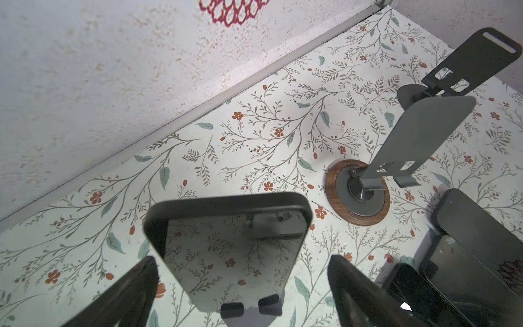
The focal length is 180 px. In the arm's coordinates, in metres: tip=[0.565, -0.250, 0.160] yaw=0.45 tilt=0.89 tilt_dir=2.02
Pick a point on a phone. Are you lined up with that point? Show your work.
Phone: pixel (226, 240)
Spot straight below the gripper: (244, 266)
Offset right in the picture ≈ -0.008 m
Offset up in the picture ≈ 0.011 m
Picture right, in the arm's axes = (cos(yaw), sin(yaw)) = (cos(0.45), sin(0.45)) = (0.900, 0.435)
Picture up, in the arm's axes = (-sin(yaw), cos(yaw)) = (-0.435, 0.900)
Move = offset right · picture right + offset up · picture up = -0.008 · (0.900, 0.435) + 0.011 · (-0.435, 0.900) = (-0.012, 0.006) m
Target = tip + move = (0.565, -0.250) + (-0.012, 0.006) = (0.553, -0.244) m
Length of the move = √((-0.012)² + 0.006²) = 0.013 m
Lined up (within 0.02 m)? 0.013 < 0.02, so yes
